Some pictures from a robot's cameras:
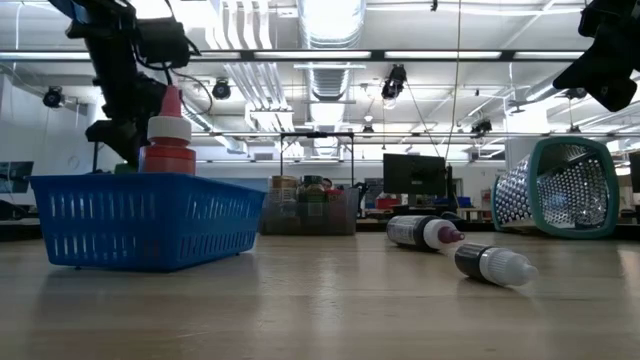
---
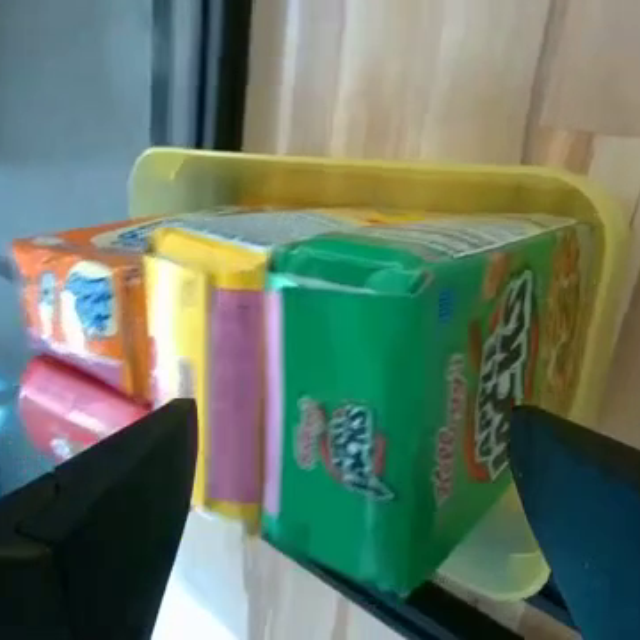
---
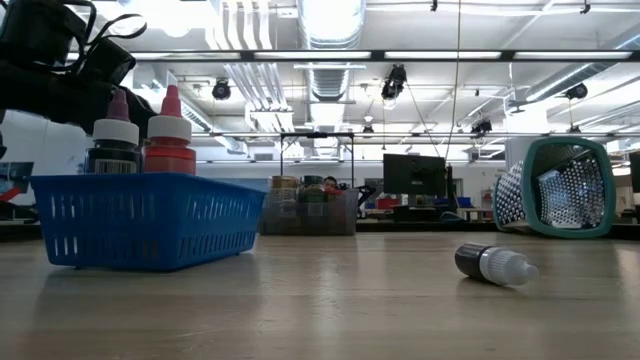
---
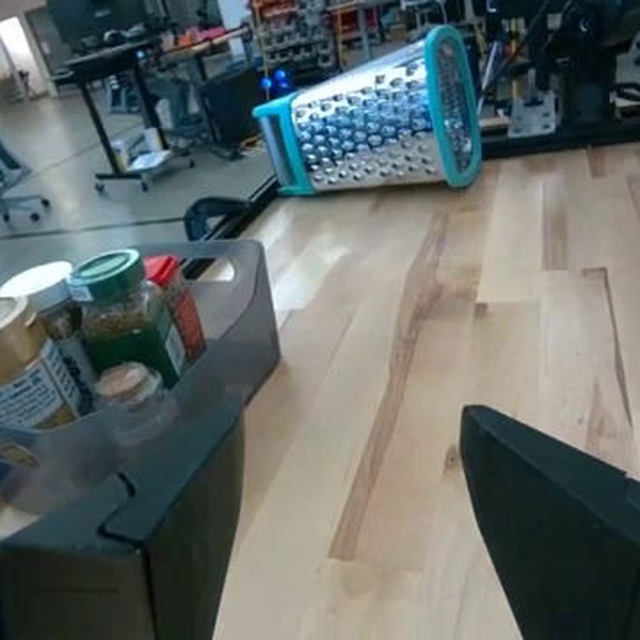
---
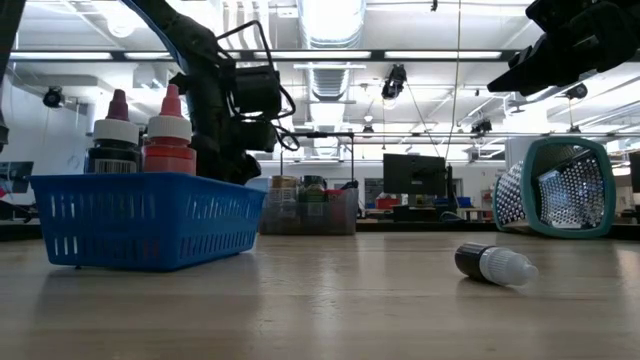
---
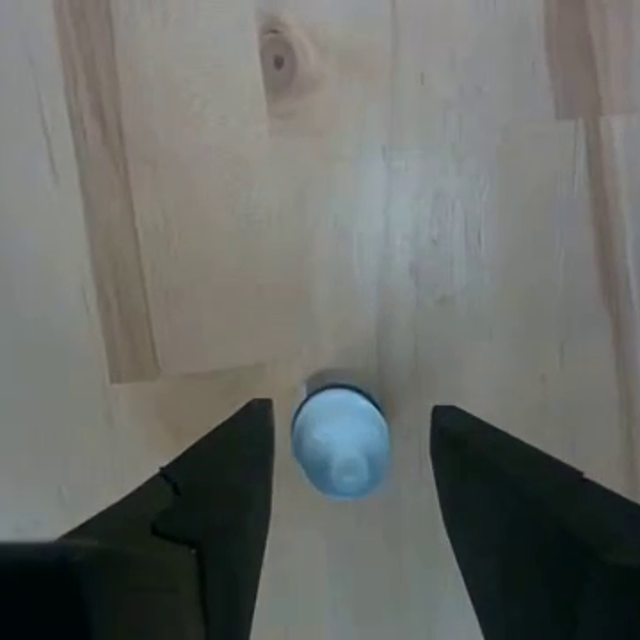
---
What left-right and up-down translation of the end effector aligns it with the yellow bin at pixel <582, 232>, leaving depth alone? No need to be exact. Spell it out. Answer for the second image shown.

Right by seventy-four millimetres, up by twenty-three millimetres

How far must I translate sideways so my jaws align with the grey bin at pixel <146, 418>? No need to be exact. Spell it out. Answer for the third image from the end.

Left by ninety millimetres

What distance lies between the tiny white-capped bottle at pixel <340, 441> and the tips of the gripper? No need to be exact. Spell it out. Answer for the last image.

Four millimetres

